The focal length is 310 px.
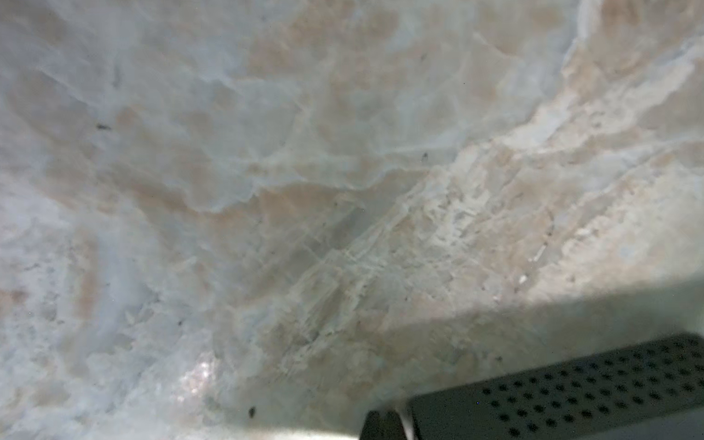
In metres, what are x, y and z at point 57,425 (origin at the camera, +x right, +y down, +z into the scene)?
(-0.079, 0.052, 0.086)

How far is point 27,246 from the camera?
3.12 inches

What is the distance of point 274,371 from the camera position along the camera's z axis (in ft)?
0.285

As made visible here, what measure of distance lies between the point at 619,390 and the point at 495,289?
4.8 centimetres

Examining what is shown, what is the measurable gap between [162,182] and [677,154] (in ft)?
0.455

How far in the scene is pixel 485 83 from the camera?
0.078m

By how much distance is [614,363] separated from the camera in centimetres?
8.8

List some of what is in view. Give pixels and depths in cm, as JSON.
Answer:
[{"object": "table", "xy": [278, 178], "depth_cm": 7.9}]

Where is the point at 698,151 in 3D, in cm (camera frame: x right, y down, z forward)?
(10.1, -1.9, 8.4)

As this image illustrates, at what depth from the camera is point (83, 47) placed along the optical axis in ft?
0.242

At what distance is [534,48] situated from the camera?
0.254ft

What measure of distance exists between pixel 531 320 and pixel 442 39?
0.078m

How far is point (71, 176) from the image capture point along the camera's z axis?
0.077 m

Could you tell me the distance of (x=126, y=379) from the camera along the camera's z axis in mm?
85

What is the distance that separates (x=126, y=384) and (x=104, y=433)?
0.63 inches
